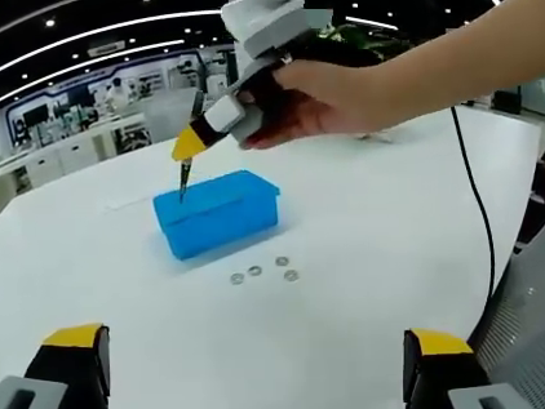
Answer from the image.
Depth estimate for pixel column 419, row 218, please.
[1] 75.2 cm [2] 35.8 cm
[2]
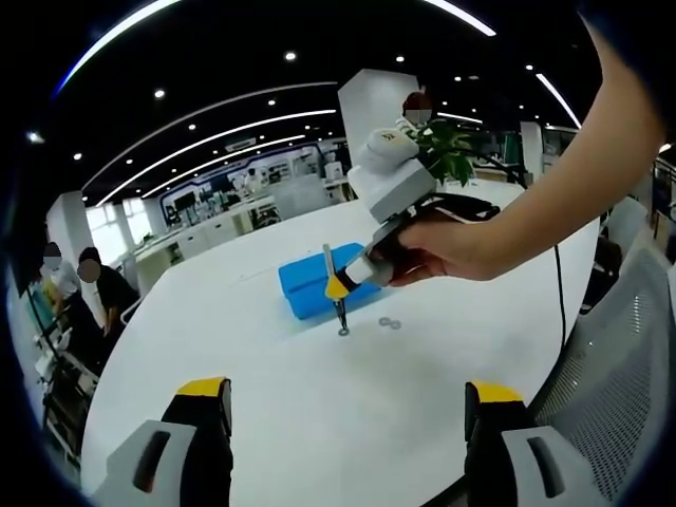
Depth estimate for pixel column 329, row 322, please.
[1] 20.1 cm [2] 32.7 cm
[2]
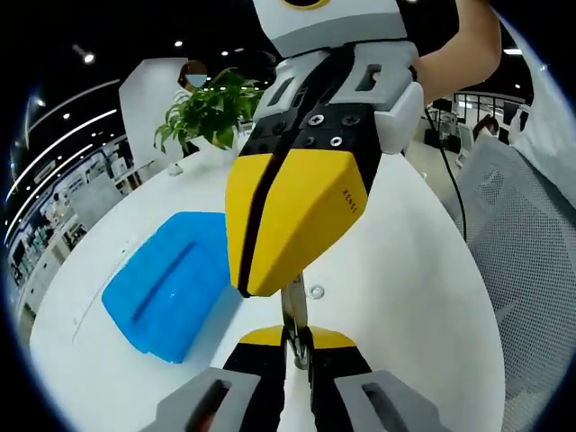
Depth estimate for pixel column 355, row 286, please.
[1] 8.3 cm [2] 17.2 cm
[2]
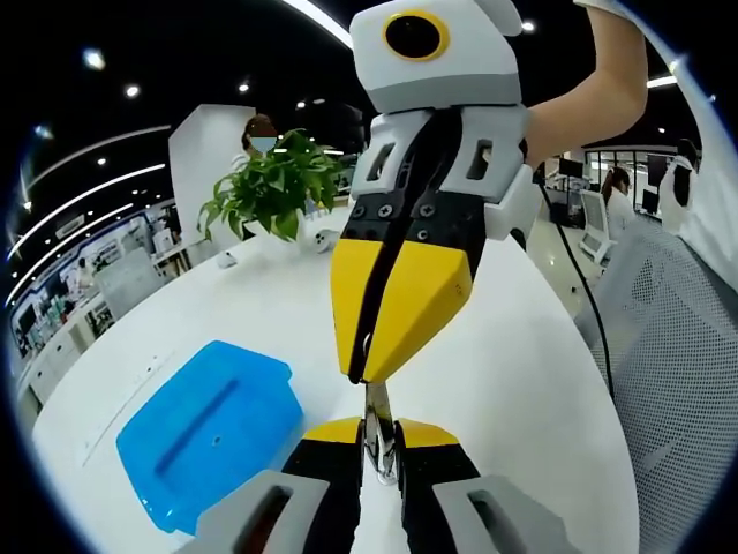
Depth estimate for pixel column 278, row 172, please.
[1] 20.2 cm [2] 9.2 cm [3] 4.2 cm [4] 44.3 cm
[4]
